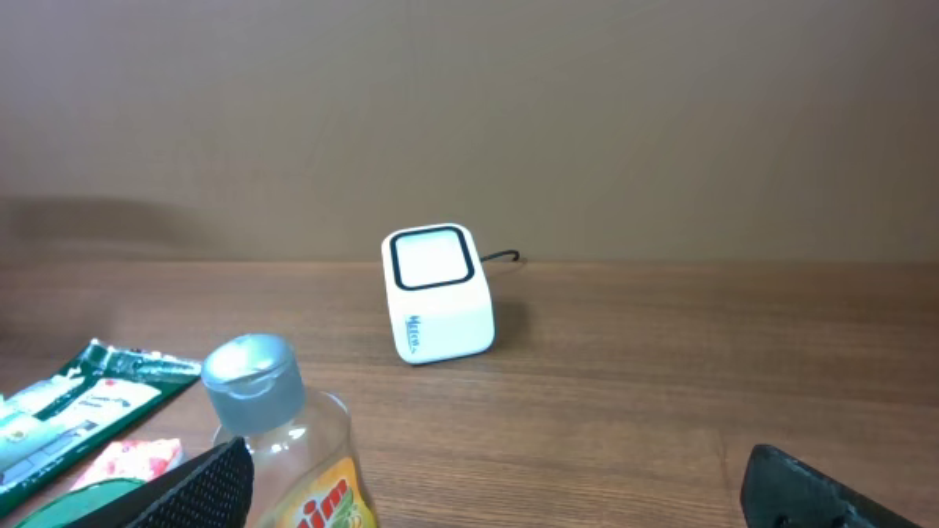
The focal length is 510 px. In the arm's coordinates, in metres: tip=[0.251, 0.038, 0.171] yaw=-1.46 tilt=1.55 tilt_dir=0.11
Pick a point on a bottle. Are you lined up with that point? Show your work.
Bottle: at (311, 519)
Going straight down, the gripper lands: below the picture
Gap right in the picture ≈ -0.076 m
Gap up in the picture ≈ 0.062 m
Picture right, in the arm's axes = (cos(yaw), sin(yaw)) = (cos(-1.46), sin(-1.46)) = (0.111, -0.994)
Picture up, in the arm's axes = (-sin(yaw), cos(yaw)) = (0.994, 0.111)
Move = gap right × picture right + gap up × picture up = -0.076 × (0.111, -0.994) + 0.062 × (0.994, 0.111) = (0.053, 0.082) m
Goal = tip + move = (0.251, 0.038) + (0.053, 0.082) = (0.304, 0.120) m
Length of the move = √(0.053² + 0.082²) = 0.098 m
Lined up (within 0.02 m)? 0.098 ≥ 0.02, so no
